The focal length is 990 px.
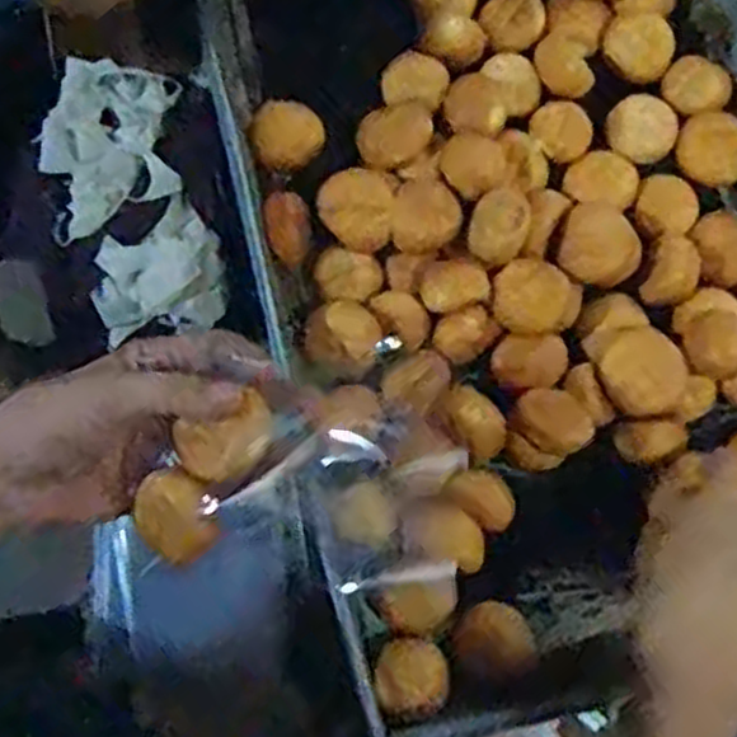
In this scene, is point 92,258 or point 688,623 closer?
point 688,623

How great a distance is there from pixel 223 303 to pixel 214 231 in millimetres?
49

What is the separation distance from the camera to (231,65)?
2.374ft

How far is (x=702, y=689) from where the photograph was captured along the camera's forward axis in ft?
1.538

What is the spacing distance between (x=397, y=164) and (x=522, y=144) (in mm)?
91

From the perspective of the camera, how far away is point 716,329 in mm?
639

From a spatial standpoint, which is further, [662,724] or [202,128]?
[202,128]

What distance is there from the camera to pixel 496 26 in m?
0.707

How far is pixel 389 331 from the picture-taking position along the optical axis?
25.99 inches

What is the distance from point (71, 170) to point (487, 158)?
28.8 centimetres

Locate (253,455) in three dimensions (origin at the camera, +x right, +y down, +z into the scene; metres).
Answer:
(-0.055, 0.040, 0.481)

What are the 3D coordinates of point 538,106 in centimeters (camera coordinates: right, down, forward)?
(12.3, -19.0, 70.1)

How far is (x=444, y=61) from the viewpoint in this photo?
69.4 cm

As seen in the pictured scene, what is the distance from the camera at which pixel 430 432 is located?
650 millimetres

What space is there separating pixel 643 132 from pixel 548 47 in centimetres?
9.3

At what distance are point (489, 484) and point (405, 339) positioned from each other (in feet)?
0.354

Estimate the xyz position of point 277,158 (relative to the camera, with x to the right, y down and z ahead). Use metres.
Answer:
(-0.064, -0.148, 0.687)

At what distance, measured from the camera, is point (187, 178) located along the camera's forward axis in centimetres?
66.9

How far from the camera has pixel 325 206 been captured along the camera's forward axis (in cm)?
64.9

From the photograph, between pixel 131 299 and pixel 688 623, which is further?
pixel 131 299

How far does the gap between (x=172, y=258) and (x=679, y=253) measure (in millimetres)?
344
